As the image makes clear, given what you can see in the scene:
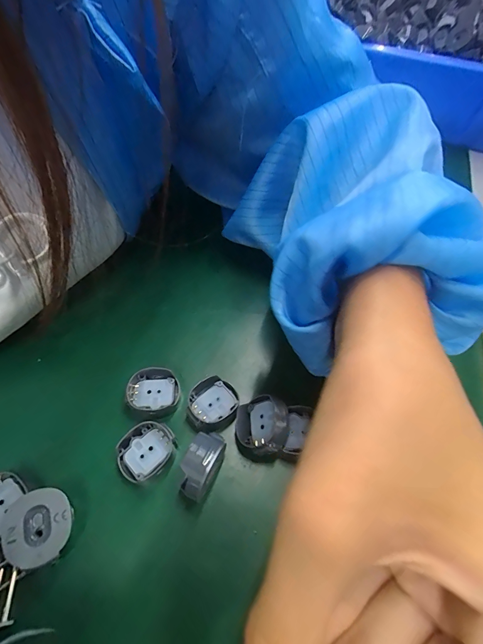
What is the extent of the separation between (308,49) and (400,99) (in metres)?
0.051

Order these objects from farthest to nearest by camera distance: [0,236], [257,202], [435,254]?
[257,202]
[0,236]
[435,254]

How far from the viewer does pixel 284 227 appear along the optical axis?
17.6cm

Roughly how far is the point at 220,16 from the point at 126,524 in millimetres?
237

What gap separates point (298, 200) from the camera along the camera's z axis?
171 mm

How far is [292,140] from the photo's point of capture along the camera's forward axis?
17.5 centimetres

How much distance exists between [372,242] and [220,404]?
0.379 ft

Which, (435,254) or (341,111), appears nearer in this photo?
(435,254)

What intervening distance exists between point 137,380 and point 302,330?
4.10 inches

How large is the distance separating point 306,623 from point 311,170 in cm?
17.4

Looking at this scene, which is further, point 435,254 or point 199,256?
point 199,256

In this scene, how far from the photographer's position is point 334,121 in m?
0.161

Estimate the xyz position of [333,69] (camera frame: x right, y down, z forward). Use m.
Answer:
(0.048, -0.132, 0.167)

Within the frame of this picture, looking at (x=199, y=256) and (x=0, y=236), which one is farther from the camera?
(x=199, y=256)

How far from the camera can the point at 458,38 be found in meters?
0.373

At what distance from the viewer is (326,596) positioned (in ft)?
0.212

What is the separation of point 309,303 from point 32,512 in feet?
0.478

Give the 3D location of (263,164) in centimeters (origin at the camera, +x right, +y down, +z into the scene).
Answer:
(1.3, -9.4, 19.1)

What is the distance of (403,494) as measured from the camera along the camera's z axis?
0.226ft

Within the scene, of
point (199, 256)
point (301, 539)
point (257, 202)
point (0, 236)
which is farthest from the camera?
point (199, 256)

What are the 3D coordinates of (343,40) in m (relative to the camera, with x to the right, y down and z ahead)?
(0.056, -0.153, 0.173)

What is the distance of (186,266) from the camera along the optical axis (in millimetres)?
233

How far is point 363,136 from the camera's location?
16.5 cm
